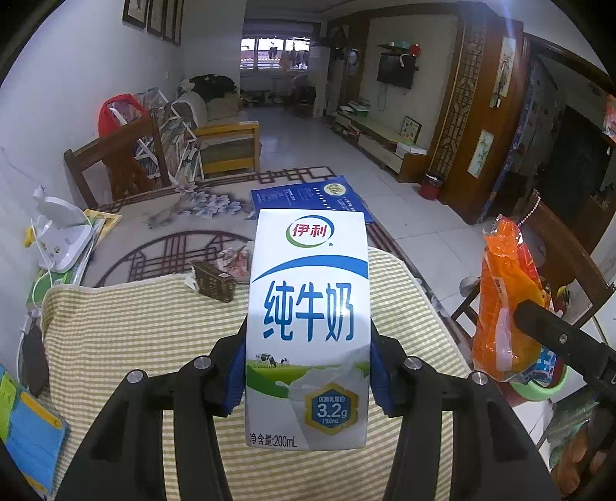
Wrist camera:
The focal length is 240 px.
Give me the depth of the point at (142, 183). Measure in meters. Answer: Around 0.781 meters.
Does the point at (446, 431) lie farther from the camera than the point at (292, 352)? Answer: Yes.
Straight-line distance, the point at (142, 183) to the milk carton seen at (308, 328)? Measure in meters. Answer: Around 1.040 meters.
depth of the milk carton seen at (308, 328)
Measure in meters. Answer: Around 0.091 meters.
depth of the point at (260, 121) relative to the point at (220, 235), how much more
Measure in meters. Answer: Around 3.349 meters.
How far is the point at (270, 258) from me, looking through this camera? Measure in meters. Answer: Around 0.101 meters.
Depth reading at the point at (339, 393)? Measure in meters. Answer: Around 0.085 meters.
